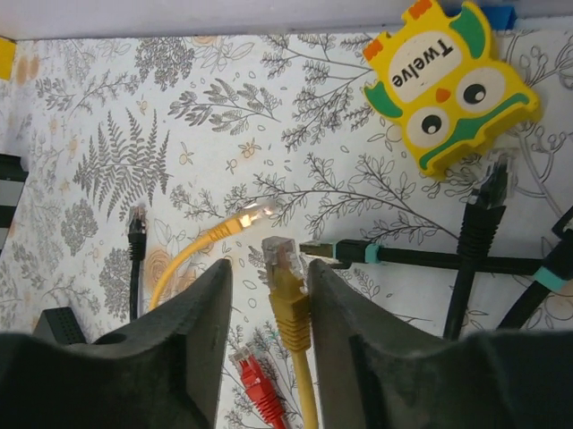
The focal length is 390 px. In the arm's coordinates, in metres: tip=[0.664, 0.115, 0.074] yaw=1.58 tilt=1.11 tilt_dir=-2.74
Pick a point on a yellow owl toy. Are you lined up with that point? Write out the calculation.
Yellow owl toy: pixel (448, 85)
Where the gripper would land, going straight down: (347, 263)
Gap right in the image ~ 0.058 m
Gap up in the image ~ 0.072 m
Image right, in the arm's axes = (cos(yaw), sin(yaw)) = (cos(1.58), sin(1.58)) = (-0.009, 1.000)
Image up, in the arm's axes = (-sin(yaw), cos(yaw)) = (-1.000, -0.009)
Move = gap right * image right + gap up * image up = 0.058 * (-0.009, 1.000) + 0.072 * (-1.000, -0.009) = (-0.073, 0.057) m
Target = tip + move = (0.664, 0.115) + (-0.073, 0.057) = (0.591, 0.172) m
Length of the move = sqrt((-0.073)**2 + 0.057**2) = 0.093 m
Lined up (within 0.02 m)? 0.093 >= 0.02, so no
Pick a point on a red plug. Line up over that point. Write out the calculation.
Red plug: pixel (260, 384)
Where the gripper would land, going straight down: (347, 263)
Gap right in the image ~ -0.052 m
Gap up in the image ~ -0.069 m
Image right, in the arm's axes = (cos(yaw), sin(yaw)) = (cos(1.58), sin(1.58)) = (-0.009, 1.000)
Image up, in the arm's axes = (-sin(yaw), cos(yaw)) = (-1.000, -0.009)
Move = gap right * image right + gap up * image up = -0.052 * (-0.009, 1.000) + (-0.069) * (-1.000, -0.009) = (0.069, -0.051) m
Target = tip + move = (0.664, 0.115) + (0.069, -0.051) = (0.733, 0.064) m
Length of the move = sqrt(0.069**2 + (-0.051)**2) = 0.086 m
Lined up before moving (within 0.02 m)? 0.086 >= 0.02, so no
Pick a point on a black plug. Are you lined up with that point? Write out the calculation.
Black plug: pixel (136, 223)
Where the gripper would land, going straight down: (347, 263)
Gap right in the image ~ -0.180 m
Gap up in the image ~ 0.031 m
Image right, in the arm's axes = (cos(yaw), sin(yaw)) = (cos(1.58), sin(1.58)) = (-0.009, 1.000)
Image up, in the arm's axes = (-sin(yaw), cos(yaw)) = (-1.000, -0.009)
Move = gap right * image right + gap up * image up = -0.180 * (-0.009, 1.000) + 0.031 * (-1.000, -0.009) = (-0.029, -0.180) m
Target = tip + move = (0.664, 0.115) + (-0.029, -0.180) = (0.635, -0.065) m
Length of the move = sqrt((-0.029)**2 + (-0.180)**2) = 0.182 m
Lined up (within 0.02 m)? 0.182 >= 0.02, so no
